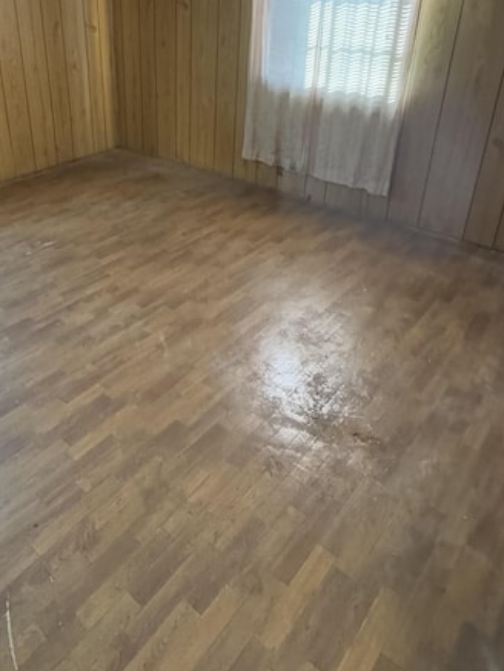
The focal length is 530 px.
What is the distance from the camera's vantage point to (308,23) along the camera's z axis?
2.84 m

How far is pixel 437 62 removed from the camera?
265cm

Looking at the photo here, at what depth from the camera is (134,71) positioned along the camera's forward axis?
3785 mm

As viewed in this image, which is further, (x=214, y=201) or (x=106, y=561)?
(x=214, y=201)

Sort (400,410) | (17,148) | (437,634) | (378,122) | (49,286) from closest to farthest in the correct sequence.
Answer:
(437,634) → (400,410) → (49,286) → (378,122) → (17,148)

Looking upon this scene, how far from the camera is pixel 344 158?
3.13 m

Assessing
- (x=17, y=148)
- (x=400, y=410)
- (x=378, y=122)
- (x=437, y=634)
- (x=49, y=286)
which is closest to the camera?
(x=437, y=634)

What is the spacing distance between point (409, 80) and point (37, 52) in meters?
2.54

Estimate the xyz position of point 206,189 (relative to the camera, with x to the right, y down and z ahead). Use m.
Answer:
(-0.32, -1.03, 3.56)

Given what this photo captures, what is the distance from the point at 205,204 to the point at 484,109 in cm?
162

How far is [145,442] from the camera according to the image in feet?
5.84

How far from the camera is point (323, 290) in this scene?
2604 millimetres

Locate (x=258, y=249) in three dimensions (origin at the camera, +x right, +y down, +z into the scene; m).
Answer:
(0.03, -0.49, 2.89)

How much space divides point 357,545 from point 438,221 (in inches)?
79.2

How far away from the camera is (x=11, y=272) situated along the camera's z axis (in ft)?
8.29

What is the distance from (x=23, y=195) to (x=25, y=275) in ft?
3.83

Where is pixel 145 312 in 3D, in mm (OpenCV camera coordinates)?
(-486, -115, 2347)

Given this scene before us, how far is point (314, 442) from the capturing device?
73.8 inches

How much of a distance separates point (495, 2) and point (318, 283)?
1544mm

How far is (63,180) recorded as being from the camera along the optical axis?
364 cm

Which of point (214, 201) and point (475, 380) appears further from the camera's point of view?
point (214, 201)

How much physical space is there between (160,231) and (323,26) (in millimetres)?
1497

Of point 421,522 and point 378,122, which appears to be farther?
point 378,122
